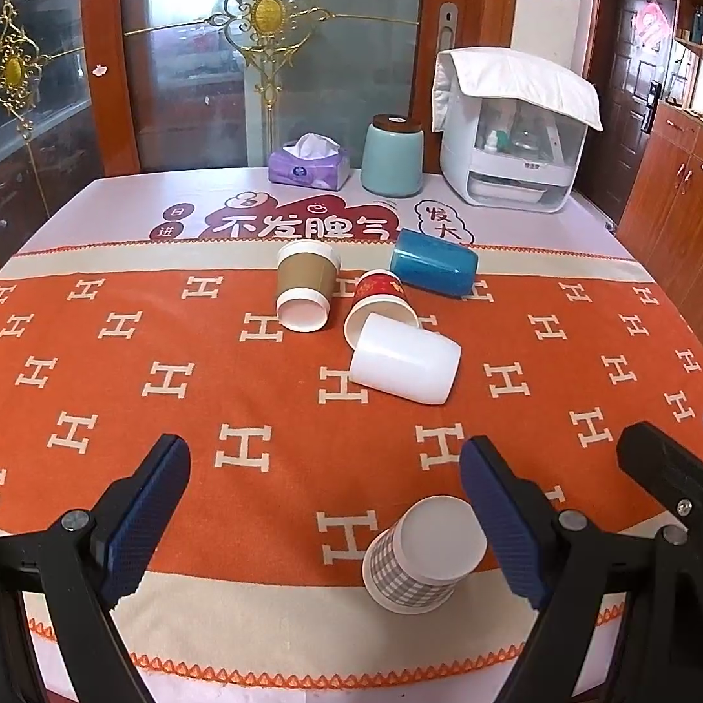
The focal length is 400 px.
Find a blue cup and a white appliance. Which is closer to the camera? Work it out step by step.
Blue cup: at (433, 269), depth: about 46.2 cm
White appliance: at (514, 130), depth: about 60.2 cm
Comparison: 46.2 < 60.2
Closer: blue cup
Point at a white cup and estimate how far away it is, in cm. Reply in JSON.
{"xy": [404, 367], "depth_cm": 34.3}
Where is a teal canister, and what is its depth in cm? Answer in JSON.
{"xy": [392, 155], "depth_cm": 64.0}
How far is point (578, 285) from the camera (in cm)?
52.3
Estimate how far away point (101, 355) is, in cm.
39.3
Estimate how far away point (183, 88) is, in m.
0.693
